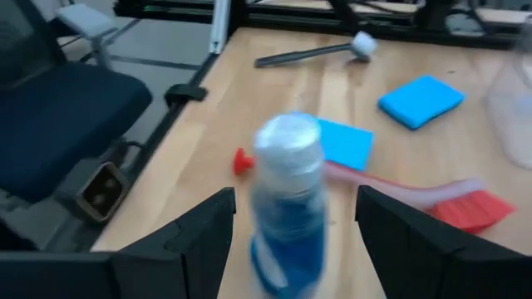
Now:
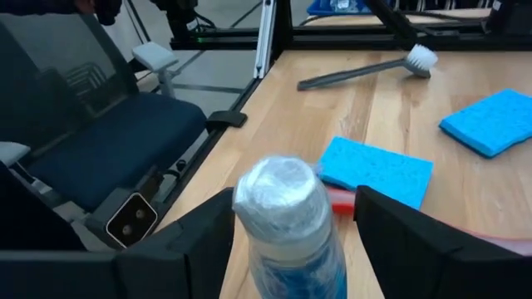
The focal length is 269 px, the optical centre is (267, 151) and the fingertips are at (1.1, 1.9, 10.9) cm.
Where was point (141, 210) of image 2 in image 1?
[112, 180]
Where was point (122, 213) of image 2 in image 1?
[93, 183]
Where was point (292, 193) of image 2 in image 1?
[305, 138]
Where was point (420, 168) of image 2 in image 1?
[363, 137]
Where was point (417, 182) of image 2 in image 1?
[362, 148]
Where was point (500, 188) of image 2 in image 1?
[422, 152]
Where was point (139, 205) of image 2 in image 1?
[108, 175]
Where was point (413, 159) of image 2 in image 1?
[358, 130]
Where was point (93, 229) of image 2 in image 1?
[62, 200]
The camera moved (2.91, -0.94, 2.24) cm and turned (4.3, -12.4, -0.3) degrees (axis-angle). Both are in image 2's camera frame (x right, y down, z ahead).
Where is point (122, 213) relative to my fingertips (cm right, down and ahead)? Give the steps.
Match in image 1: (93, 183)
Lens distortion: small
Corrected for the turn = (93, 183) rotated by (-4.3, 12.4, 0.3) degrees = (165, 199)
Shift in x = 165 - 122 = 43 px
Pixels from centre = 165 - 267 = -102 px
Depth = (focal length * move right - pixels from centre * move ahead) / shift = (269 * 2.91 - (-102) * 2.24) / 43 = (782.79 - (-228.48)) / 43 = 1011.27 / 43 = 23.5 cm
Right of the camera: about -12.8 cm
Down from the camera: about 5.5 cm
Offset = (right, down, depth) - fingertips = (-12.8, 5.5, 23.5) - (1.1, 1.9, 10.9) = (-13.9, 3.6, 12.6) cm
Between the fingers? no
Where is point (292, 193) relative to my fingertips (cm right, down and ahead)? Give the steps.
Match in image 1: (305, 138)
Lens distortion: small
Corrected for the turn = (305, 138) rotated by (-4.3, 12.4, 0.3) degrees = (367, 158)
Shift in x = 367 - 292 = 75 px
Pixels from centre = 367 - 267 = 100 px
Depth = (focal length * move right - pixels from centre * move ahead) / shift = (269 * 2.91 - 100 * 2.24) / 75 = (782.79 - 224) / 75 = 558.79 / 75 = 7.5 cm
Right of the camera = (x - centre x) * depth / focal length = (292 - 267) * 7.5 / 269 = 0.7 cm
Down from the camera = (y - centre y) * depth / focal length = (193 - 151) * 7.5 / 269 = 1.2 cm
Offset = (right, down, depth) - fingertips = (0.7, 1.2, 7.5) - (1.1, 1.9, 10.9) = (-0.4, -0.7, -3.4) cm
Between the fingers? no
